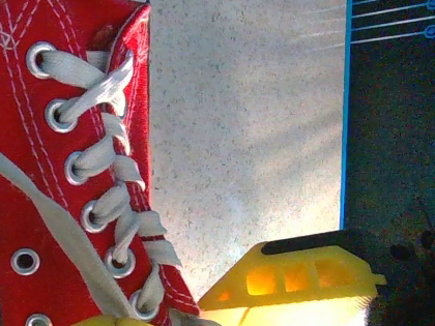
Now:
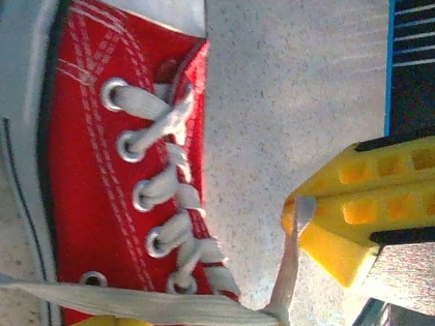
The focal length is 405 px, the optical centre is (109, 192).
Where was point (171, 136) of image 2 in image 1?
[107, 105]
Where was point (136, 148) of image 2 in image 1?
[67, 118]
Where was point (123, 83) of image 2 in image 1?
[50, 48]
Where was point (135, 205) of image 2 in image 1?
[67, 178]
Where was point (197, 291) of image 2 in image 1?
[135, 266]
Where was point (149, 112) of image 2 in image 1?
[81, 79]
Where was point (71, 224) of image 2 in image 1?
out of view
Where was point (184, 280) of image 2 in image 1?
[122, 255]
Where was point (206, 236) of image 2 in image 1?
[146, 209]
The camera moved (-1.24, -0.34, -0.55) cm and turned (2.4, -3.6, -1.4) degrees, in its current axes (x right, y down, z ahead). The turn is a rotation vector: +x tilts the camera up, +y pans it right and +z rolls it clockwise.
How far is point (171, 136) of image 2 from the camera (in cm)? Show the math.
In image 1: (107, 105)
Lens distortion: small
With the camera's turn undone = (107, 105) rotated by (-2.4, 3.6, 1.4) degrees = (134, 123)
Parallax in x = 134 - 171 = -37 px
Pixels from centre = 134 - 109 = 25 px
Depth = (focal length * move right - pixels from centre * move ahead) / parallax = (405 * (-1.24) - 25 * (-0.55)) / (-37) = (-502.2 - (-13.75)) / (-37) = -488.45 / (-37) = 13.2 cm
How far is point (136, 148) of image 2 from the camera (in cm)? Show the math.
In image 1: (67, 118)
Lens distortion: small
With the camera's turn undone = (67, 118) rotated by (-2.4, 3.6, 1.4) degrees = (94, 135)
Parallax in x = 94 - 136 = -42 px
Pixels from centre = 94 - 109 = -15 px
Depth = (focal length * move right - pixels from centre * move ahead) / parallax = (405 * (-1.24) - (-15) * (-0.55)) / (-42) = (-502.2 - 8.25) / (-42) = -510.45 / (-42) = 12.2 cm
